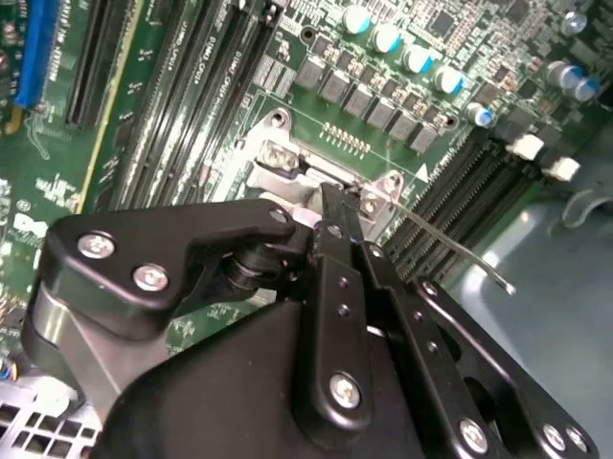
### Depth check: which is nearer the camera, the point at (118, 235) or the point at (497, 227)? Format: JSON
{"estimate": "point at (118, 235)"}

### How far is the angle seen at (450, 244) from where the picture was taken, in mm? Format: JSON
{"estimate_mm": 180}

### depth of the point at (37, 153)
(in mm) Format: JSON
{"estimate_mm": 154}

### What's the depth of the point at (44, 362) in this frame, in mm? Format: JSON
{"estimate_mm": 75}

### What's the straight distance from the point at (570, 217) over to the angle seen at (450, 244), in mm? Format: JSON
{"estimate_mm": 49}

